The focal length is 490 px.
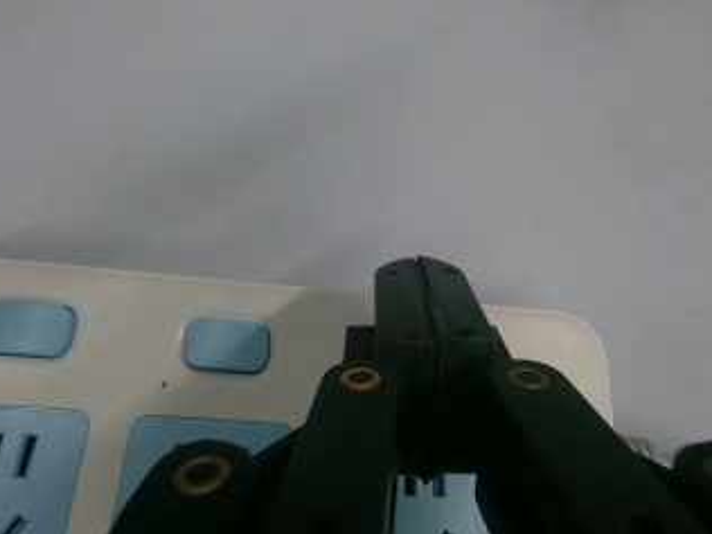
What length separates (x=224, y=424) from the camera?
0.348 feet

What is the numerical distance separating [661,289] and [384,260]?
95 millimetres

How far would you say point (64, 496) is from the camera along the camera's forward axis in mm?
98

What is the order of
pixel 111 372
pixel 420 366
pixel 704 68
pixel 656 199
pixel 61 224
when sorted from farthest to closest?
pixel 704 68 → pixel 656 199 → pixel 61 224 → pixel 111 372 → pixel 420 366

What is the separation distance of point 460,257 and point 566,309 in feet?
0.125

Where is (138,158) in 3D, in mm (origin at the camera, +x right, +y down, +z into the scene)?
(-69, -34, 158)

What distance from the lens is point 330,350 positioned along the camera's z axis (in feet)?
0.375

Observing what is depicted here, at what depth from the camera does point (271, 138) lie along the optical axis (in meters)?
0.165

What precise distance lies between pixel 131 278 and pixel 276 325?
35 mm

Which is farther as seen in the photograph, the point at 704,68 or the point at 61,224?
the point at 704,68

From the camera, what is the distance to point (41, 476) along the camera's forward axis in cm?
9.9

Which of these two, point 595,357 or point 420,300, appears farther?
point 595,357

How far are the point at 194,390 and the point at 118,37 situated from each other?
13.2 cm

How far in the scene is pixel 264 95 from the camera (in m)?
0.170

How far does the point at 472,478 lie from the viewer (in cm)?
10.8

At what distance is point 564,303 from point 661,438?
0.162 ft

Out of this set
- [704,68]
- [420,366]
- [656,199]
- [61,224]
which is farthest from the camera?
[704,68]

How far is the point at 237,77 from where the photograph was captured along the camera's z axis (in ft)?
0.560

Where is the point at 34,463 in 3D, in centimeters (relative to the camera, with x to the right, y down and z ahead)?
(-6.5, 3.9, 9.9)

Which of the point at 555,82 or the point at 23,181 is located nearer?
the point at 23,181

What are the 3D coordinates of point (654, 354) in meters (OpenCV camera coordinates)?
(0.096, 0.028, 0.154)

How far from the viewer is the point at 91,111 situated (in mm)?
161

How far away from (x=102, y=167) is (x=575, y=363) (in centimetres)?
15.0
